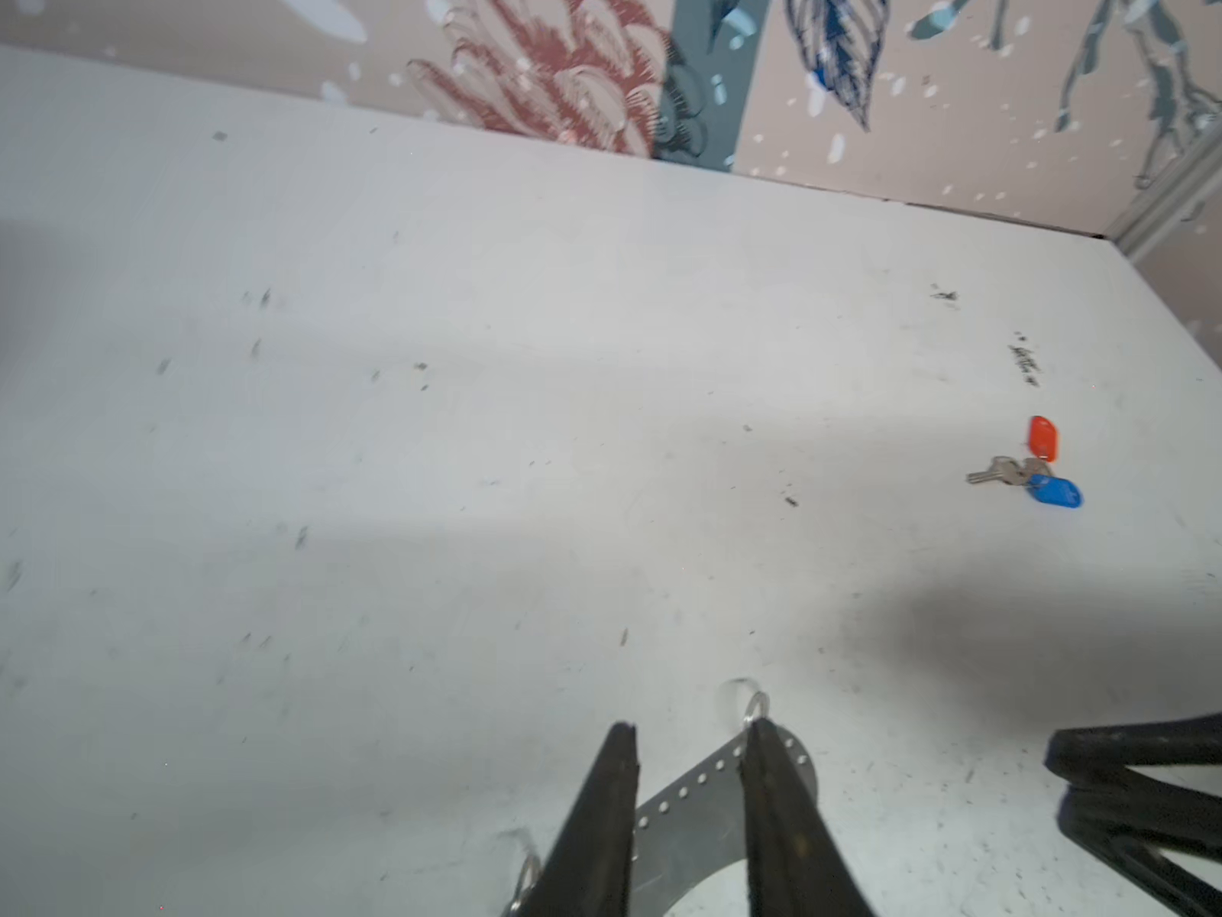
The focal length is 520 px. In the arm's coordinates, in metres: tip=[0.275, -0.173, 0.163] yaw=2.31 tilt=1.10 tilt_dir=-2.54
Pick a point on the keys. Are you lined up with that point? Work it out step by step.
Keys: at (1006, 472)
Spot straight below the gripper: (587, 800)
Offset right in the image: about 0.294 m
Offset up in the image: about 0.195 m
Image right, in the arm's axes = (cos(yaw), sin(yaw)) = (cos(2.31), sin(2.31)) = (-0.674, 0.739)
Image up, in the arm's axes = (-sin(yaw), cos(yaw)) = (-0.739, -0.674)
Move = offset right * image right + offset up * image up = 0.294 * (-0.674, 0.739) + 0.195 * (-0.739, -0.674) = (-0.342, 0.086) m
Goal = tip + move = (0.275, -0.173) + (-0.342, 0.086) = (-0.067, -0.087) m
Length of the move = sqrt((-0.342)^2 + 0.086^2) = 0.353 m
Lined up (within 0.02 m)? 0.353 >= 0.02, so no
